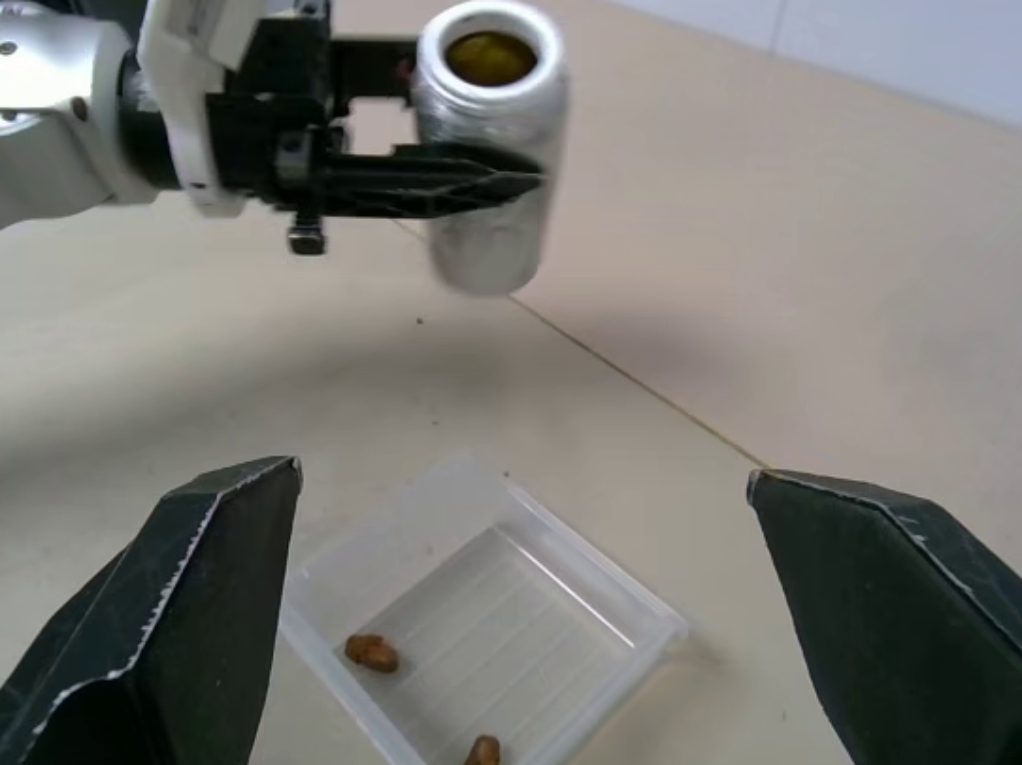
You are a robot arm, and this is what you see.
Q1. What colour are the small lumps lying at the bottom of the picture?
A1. They are brown.

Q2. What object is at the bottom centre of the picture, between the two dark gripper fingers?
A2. A clear plastic container

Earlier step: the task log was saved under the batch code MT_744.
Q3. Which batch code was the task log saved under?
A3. MT_744

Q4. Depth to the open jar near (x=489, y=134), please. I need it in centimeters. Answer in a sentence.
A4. I'd estimate 22.8 cm.

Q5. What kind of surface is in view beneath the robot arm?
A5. A plain beige surface

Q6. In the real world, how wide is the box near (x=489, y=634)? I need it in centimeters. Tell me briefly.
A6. Probably around 11.6 cm.

